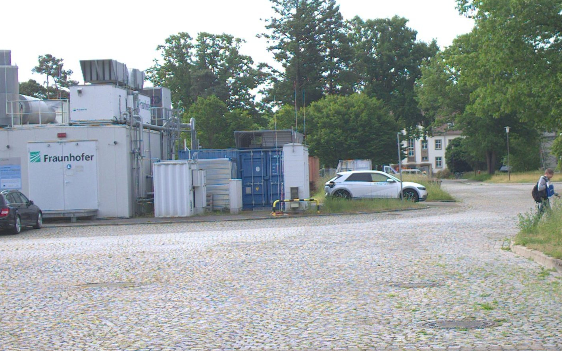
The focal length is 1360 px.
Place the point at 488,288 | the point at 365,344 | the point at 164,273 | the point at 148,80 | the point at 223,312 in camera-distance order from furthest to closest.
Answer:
the point at 148,80 > the point at 164,273 > the point at 488,288 > the point at 223,312 > the point at 365,344

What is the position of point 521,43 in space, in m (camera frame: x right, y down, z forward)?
(12.33, -6.75, 69.78)

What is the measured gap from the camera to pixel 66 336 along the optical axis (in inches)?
513

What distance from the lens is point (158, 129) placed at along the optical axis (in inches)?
2175

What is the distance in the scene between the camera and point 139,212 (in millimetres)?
50893

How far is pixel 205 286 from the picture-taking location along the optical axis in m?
19.1

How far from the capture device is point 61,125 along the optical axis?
51228mm

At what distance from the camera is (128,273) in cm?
2193

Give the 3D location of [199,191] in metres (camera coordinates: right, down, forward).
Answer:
(-3.05, 0.59, 50.70)

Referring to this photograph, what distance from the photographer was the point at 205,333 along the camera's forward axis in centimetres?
1286

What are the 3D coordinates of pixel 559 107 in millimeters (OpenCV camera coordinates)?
(15118, -3653, 73642)

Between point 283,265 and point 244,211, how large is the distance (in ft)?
93.9

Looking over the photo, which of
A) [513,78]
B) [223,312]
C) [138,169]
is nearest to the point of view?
[223,312]

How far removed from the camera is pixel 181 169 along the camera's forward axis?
1997 inches

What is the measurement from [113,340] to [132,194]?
38.6 m

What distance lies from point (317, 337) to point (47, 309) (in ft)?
15.4

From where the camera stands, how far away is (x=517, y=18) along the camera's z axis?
6979 centimetres

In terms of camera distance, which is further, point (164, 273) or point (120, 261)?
point (120, 261)

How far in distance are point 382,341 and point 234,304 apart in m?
4.75

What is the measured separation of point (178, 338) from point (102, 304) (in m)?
4.26

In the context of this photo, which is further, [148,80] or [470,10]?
[470,10]

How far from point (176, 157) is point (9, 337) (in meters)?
46.2

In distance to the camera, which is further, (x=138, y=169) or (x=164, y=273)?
(x=138, y=169)
